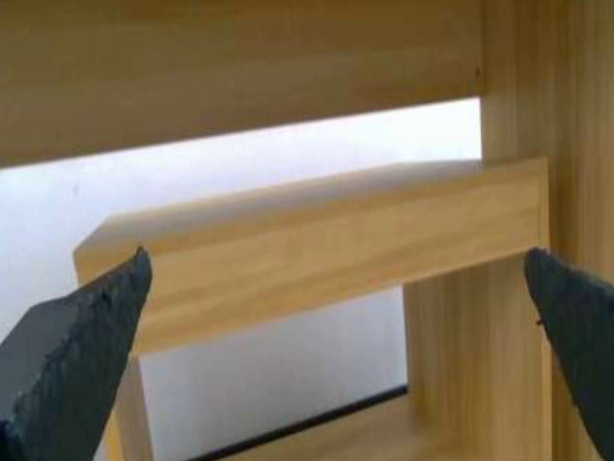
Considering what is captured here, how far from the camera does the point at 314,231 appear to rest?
0.468m

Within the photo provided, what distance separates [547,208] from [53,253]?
0.868m

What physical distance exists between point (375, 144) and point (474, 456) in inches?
22.24

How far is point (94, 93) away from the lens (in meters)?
0.609

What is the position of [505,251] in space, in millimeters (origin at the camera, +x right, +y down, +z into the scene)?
(238, 20, 549)

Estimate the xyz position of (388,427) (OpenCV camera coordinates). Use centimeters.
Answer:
(15.7, 28.6, 86.8)

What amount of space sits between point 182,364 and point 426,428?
0.517 m

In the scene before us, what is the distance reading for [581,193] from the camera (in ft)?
2.126

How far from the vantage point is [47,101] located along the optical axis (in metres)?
0.593

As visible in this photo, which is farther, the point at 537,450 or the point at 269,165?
the point at 269,165

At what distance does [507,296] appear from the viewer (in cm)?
65.7

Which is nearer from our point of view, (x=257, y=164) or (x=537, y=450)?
(x=537, y=450)

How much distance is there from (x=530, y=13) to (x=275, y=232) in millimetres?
506

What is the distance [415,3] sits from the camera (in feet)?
2.426

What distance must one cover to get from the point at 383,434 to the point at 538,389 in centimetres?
31.5

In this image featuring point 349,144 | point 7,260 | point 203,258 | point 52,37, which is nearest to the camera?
point 203,258

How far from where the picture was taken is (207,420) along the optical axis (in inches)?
40.01

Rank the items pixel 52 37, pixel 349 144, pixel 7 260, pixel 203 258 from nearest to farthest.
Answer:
1. pixel 203 258
2. pixel 52 37
3. pixel 7 260
4. pixel 349 144

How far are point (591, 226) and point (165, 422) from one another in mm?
850

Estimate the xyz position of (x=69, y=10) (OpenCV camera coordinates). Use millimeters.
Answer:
(-300, -207, 588)

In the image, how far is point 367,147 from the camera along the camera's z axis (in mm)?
1087

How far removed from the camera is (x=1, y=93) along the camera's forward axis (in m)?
0.576

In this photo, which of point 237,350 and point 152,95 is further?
point 237,350
